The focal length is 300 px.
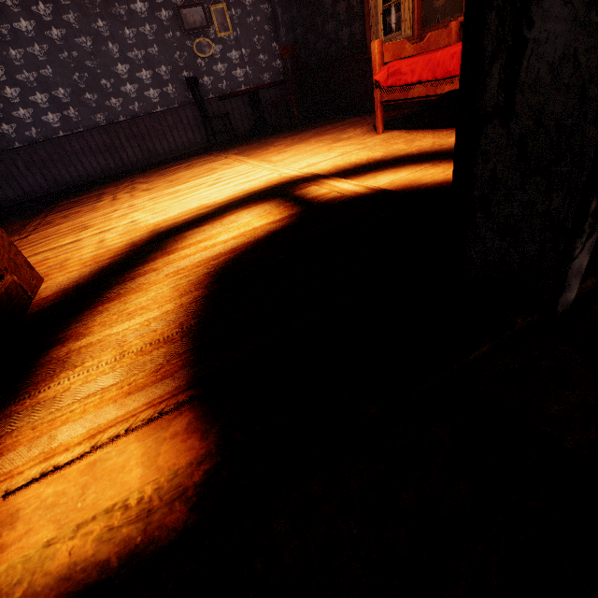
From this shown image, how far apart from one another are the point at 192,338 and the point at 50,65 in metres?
7.76

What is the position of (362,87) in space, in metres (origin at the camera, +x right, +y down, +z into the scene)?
(1.10, -3.68, 5.20)

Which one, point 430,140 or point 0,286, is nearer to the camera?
point 0,286

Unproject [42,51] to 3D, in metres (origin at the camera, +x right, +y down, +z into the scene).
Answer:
(-4.70, -4.53, 5.48)

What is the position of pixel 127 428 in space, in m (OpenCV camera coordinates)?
(-0.42, 0.32, 0.74)

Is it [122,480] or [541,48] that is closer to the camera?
[541,48]

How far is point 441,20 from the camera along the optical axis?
364 centimetres

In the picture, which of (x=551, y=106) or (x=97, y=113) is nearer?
(x=551, y=106)

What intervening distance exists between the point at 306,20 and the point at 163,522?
7.87 metres

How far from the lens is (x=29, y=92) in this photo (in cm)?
564

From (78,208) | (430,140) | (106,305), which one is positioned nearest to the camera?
(106,305)

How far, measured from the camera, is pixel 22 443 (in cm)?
77

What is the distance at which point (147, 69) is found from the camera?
6215 mm

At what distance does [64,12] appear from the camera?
5.39 metres

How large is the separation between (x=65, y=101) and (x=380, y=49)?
6339mm

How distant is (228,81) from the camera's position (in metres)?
6.91

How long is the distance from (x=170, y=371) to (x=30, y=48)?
313 inches

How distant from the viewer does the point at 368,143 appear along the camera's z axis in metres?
3.03

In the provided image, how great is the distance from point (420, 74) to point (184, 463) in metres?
3.29

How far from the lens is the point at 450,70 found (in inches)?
92.3

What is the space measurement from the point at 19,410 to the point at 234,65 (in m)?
8.25

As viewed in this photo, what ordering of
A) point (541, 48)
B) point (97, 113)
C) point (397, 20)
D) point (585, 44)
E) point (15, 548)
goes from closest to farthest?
1. point (585, 44)
2. point (541, 48)
3. point (15, 548)
4. point (97, 113)
5. point (397, 20)

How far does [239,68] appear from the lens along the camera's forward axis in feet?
22.6
